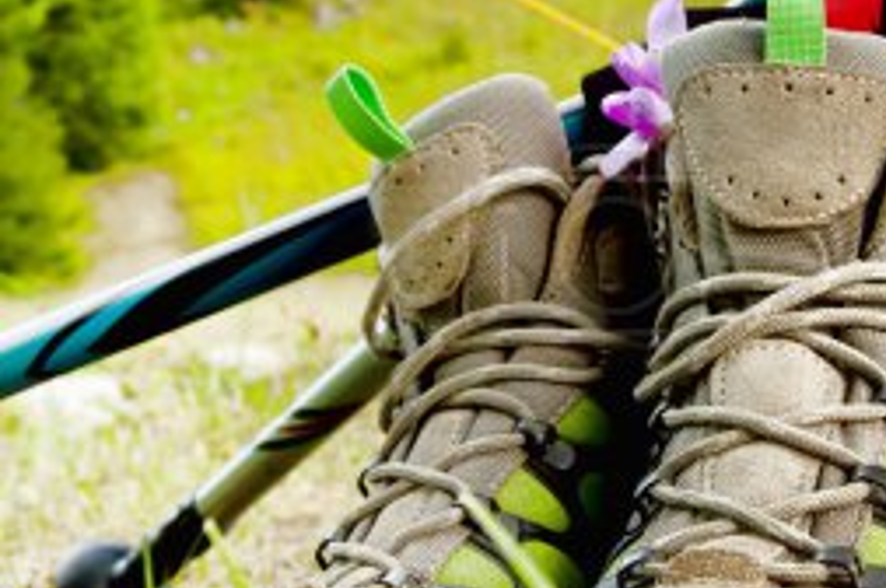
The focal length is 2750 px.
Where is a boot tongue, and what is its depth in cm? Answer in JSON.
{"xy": [772, 218], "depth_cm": 68.2}
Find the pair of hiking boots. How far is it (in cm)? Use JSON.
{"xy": [684, 516], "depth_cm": 65.2}
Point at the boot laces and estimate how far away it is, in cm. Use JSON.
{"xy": [803, 432], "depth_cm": 65.2}
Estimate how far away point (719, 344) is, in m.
0.674
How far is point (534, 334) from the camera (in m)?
0.749
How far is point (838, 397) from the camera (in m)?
0.669
